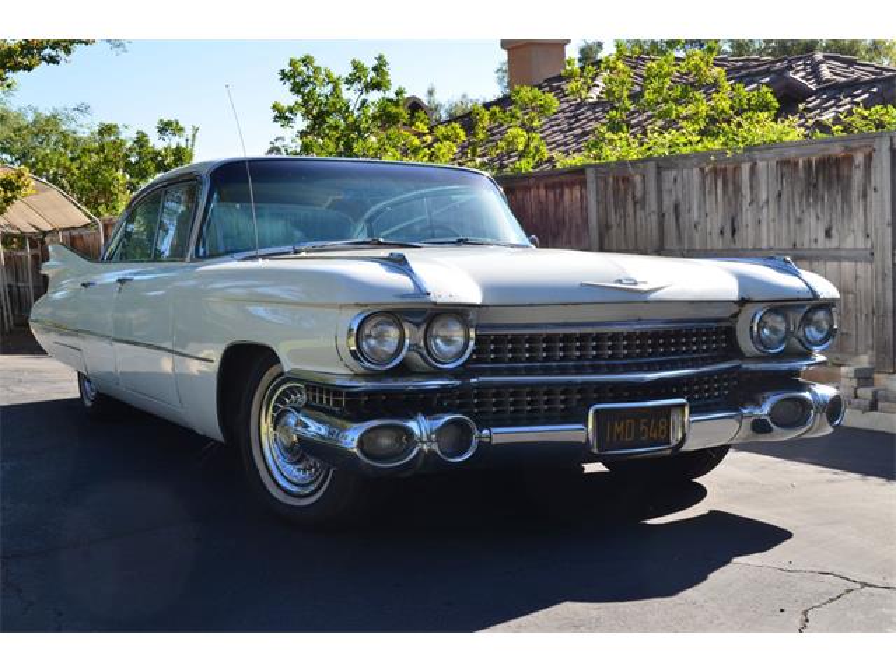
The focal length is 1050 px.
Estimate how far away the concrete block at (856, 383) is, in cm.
742.6
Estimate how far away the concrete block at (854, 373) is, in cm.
740.2
